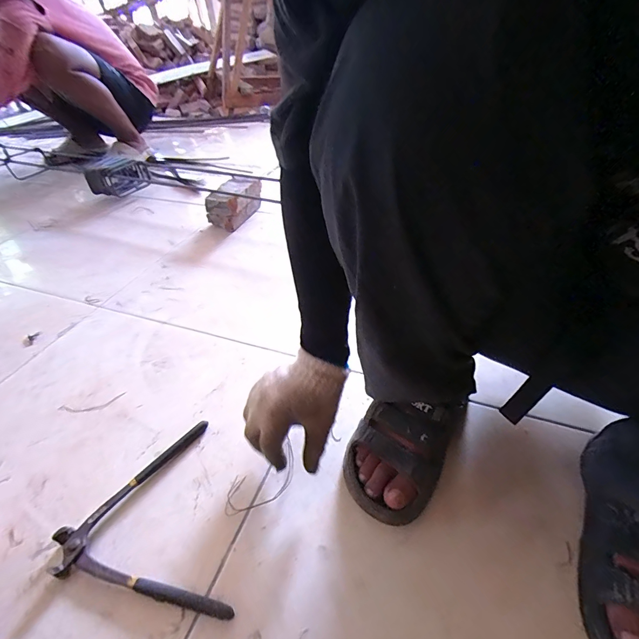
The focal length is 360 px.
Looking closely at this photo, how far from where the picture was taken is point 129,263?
0.86m

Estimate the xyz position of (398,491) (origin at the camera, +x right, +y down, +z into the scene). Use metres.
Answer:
(0.089, 0.194, 0.402)

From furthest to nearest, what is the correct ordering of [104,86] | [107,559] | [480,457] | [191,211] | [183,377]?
1. [104,86]
2. [191,211]
3. [183,377]
4. [480,457]
5. [107,559]

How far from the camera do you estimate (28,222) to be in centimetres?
99.6

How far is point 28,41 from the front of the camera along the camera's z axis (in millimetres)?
1014

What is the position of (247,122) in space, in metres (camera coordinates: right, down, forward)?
(-0.385, -1.053, 1.901)

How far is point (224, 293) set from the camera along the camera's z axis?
30.59 inches

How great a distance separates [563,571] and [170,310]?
72.2 centimetres

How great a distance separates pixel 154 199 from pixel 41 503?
94.0cm

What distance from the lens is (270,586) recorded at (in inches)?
14.72

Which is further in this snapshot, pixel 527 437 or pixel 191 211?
pixel 191 211

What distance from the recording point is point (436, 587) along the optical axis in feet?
1.20

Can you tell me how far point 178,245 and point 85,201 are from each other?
0.48m

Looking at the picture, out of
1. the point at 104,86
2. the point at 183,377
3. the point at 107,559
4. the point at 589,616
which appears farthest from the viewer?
the point at 104,86

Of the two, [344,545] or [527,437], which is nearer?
[344,545]

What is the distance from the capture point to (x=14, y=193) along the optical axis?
119.7 centimetres

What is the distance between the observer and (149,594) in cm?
37.4

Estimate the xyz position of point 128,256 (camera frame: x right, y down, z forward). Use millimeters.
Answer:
(-477, -157, 888)

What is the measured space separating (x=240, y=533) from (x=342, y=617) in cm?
13.7

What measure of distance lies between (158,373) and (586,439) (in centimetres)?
64.7

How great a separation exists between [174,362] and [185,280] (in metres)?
0.26

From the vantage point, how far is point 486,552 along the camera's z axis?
0.38m
